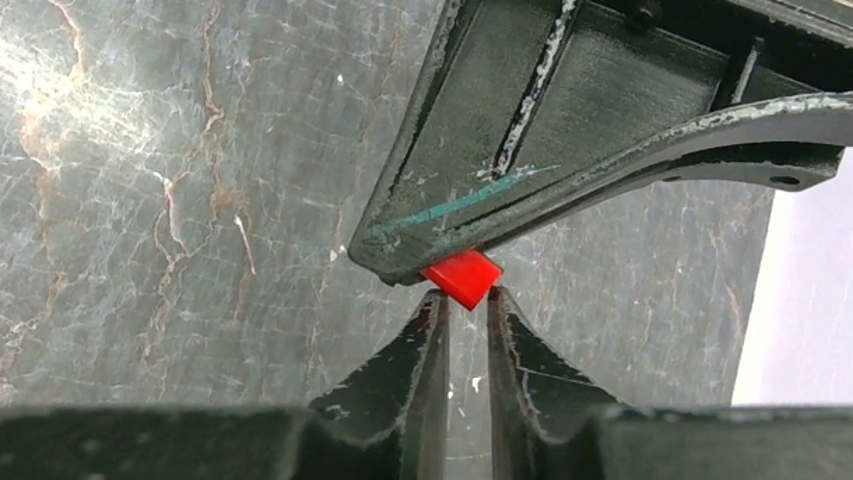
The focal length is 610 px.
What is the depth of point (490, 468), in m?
0.43
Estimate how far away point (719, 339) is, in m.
0.65
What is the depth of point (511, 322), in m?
0.12
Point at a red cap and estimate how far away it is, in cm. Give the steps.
Pixel: (463, 273)
Edges: (445, 259), (487, 291)
Size in the image = √((487 − 445)² + (291 − 259)²) = 53 px
True size ≈ 1.2 cm
Depth = focal length × true size ÷ size in the image = 610 × 1.2 ÷ 53 = 13.8 cm
